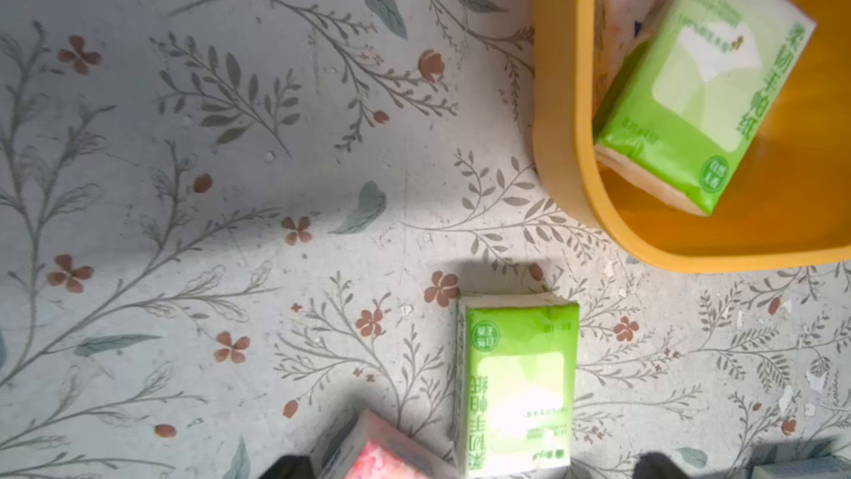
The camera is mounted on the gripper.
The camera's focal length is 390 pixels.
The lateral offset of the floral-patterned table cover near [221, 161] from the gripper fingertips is 9.8 cm left.
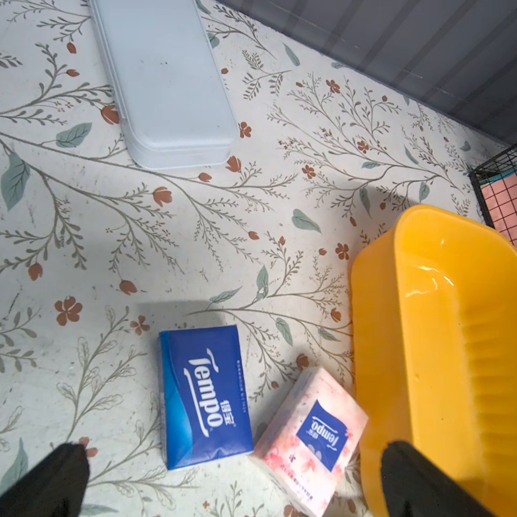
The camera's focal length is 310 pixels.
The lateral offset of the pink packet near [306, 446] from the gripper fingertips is 4.9 cm right.
